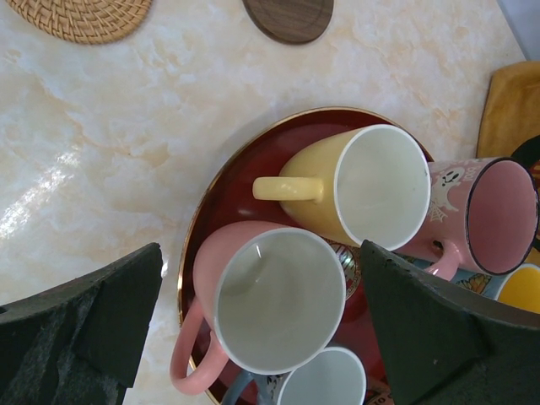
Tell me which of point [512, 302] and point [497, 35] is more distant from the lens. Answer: point [497, 35]
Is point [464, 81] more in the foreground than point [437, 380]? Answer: no
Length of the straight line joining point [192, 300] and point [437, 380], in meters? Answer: 0.193 meters
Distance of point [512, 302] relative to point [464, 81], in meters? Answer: 0.253 meters
